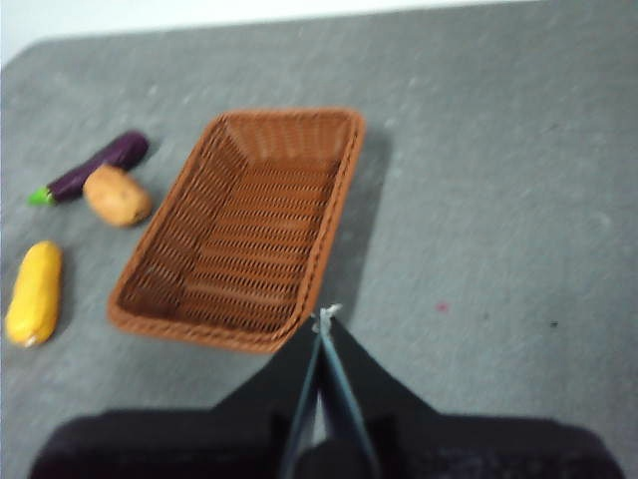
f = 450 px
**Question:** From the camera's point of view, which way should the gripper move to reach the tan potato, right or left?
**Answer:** left

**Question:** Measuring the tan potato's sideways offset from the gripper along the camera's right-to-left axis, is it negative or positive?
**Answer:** positive

